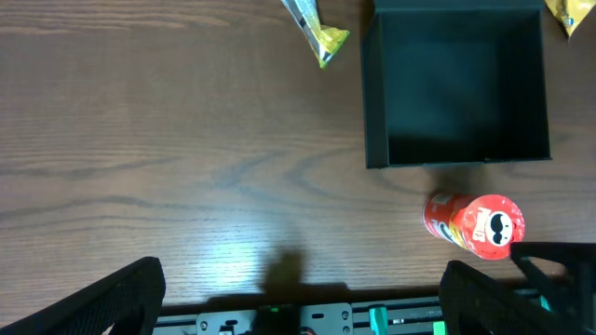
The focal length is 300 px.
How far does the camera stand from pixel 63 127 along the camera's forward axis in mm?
409

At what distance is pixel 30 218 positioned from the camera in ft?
1.33

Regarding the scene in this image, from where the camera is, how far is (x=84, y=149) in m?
0.41

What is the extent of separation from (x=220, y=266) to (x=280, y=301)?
3.75 inches

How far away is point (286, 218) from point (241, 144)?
118 millimetres

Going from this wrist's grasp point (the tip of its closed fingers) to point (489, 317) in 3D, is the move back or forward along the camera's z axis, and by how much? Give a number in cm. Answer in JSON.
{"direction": "back", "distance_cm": 2.3}

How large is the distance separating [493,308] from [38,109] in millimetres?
538

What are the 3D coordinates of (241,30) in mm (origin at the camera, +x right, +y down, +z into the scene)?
(-82, -192, 420)

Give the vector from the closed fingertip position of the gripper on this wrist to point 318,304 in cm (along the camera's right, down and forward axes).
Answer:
(2.5, 14.2, 29.1)

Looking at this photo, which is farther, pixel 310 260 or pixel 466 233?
pixel 310 260

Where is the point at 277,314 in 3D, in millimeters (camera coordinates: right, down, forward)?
(-28, 186, 381)

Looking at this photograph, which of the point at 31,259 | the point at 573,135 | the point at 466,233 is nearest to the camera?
the point at 466,233

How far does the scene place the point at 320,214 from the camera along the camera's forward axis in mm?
417

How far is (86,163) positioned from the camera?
0.41 meters

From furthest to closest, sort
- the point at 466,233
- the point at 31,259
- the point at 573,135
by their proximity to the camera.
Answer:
1. the point at 573,135
2. the point at 31,259
3. the point at 466,233

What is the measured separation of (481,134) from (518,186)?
0.300ft

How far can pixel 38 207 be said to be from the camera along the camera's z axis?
0.41m

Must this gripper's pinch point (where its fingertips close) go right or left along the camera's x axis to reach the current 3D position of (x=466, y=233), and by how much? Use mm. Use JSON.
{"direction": "right", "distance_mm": 179}

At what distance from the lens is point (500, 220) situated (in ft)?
1.07

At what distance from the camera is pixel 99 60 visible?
0.41 metres

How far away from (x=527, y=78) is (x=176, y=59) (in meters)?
0.46

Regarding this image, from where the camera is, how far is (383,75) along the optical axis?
0.35 meters

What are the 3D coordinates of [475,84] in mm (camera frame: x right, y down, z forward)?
(249, -119, 427)

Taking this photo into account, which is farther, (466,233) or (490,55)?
(490,55)

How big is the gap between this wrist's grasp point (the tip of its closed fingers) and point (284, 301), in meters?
0.35

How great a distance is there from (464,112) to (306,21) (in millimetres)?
251
